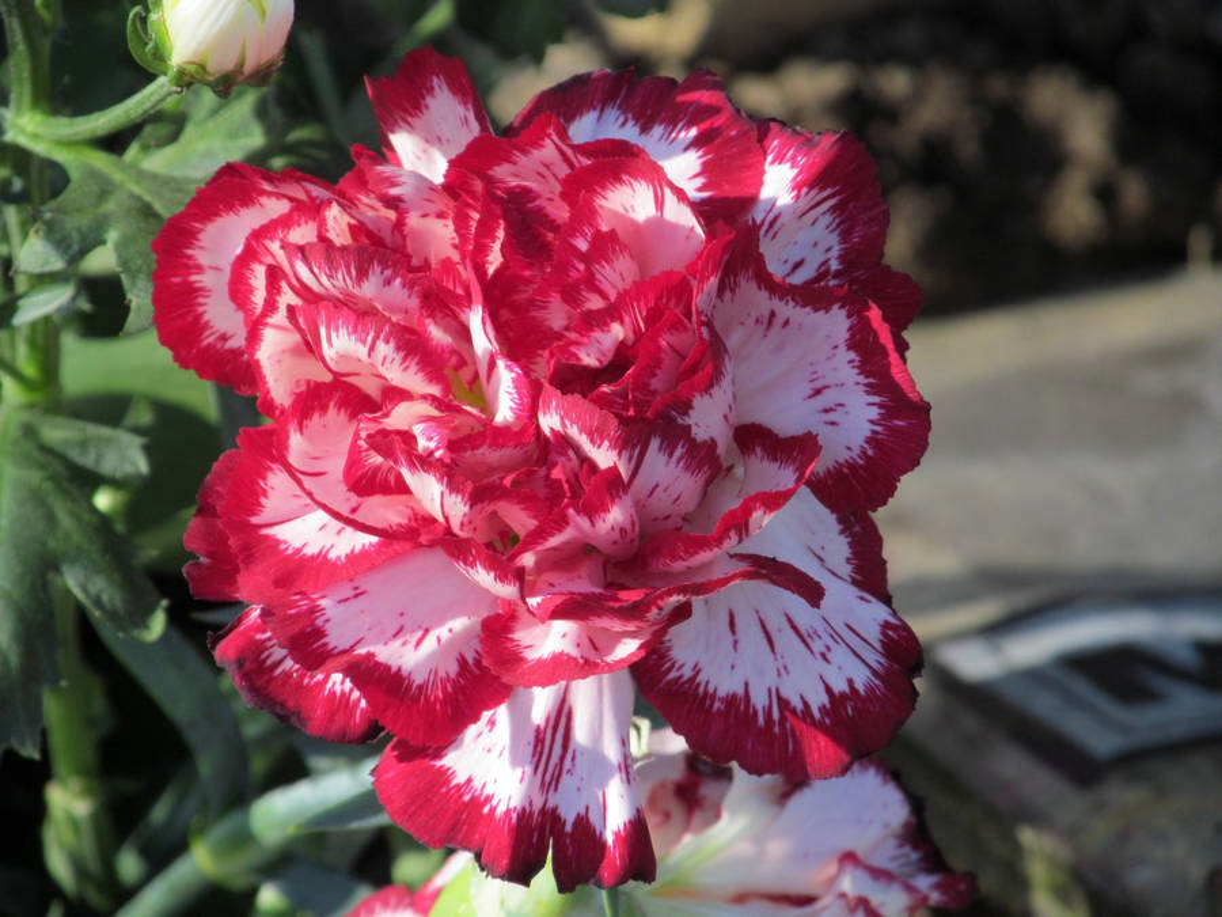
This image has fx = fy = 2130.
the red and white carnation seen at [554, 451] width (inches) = 2.3
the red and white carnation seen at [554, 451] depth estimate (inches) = 6.1
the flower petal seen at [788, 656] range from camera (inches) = 6.2
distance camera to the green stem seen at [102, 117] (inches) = 7.4
